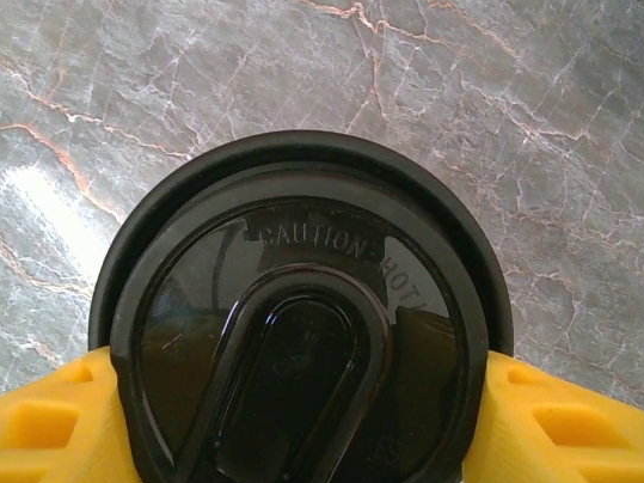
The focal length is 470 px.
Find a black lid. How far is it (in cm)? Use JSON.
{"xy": [301, 295], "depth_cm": 8.0}
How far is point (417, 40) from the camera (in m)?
0.17
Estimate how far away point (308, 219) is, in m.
0.08
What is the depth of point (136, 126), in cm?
17.4
